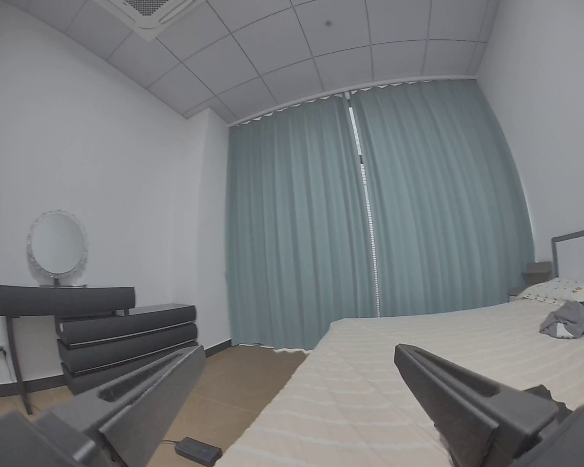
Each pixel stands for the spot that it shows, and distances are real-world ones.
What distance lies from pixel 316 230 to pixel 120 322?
6.056 ft

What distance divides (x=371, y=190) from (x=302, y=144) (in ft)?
3.137

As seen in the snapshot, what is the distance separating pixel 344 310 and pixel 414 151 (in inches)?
66.86

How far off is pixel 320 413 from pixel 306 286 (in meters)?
1.554

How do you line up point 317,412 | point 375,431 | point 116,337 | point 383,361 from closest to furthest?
point 375,431 < point 317,412 < point 383,361 < point 116,337

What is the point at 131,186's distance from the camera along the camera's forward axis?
5.531 ft

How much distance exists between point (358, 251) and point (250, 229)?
1.191m

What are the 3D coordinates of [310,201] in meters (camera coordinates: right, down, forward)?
(0.183, -0.326, 2.104)

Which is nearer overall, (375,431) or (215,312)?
(375,431)

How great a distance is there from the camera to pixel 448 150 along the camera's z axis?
5.512ft

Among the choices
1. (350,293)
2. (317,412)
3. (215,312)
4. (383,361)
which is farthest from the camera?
(215,312)

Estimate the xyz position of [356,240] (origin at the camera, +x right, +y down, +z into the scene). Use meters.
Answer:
(0.596, 0.059, 1.868)

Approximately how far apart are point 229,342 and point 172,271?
1.019 meters

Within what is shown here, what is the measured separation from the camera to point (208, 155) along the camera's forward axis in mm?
2288

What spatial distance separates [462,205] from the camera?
5.135 feet

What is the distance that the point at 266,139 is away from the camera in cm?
247.6

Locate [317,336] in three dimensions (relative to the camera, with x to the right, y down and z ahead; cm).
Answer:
(24.3, 98.0, 182.4)

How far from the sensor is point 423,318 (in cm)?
120.8

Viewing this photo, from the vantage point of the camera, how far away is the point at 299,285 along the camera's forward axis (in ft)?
6.539

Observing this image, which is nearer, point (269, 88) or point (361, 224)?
point (361, 224)

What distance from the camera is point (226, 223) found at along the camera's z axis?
2443mm

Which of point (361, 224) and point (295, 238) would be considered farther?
point (295, 238)

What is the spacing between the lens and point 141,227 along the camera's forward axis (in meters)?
1.743
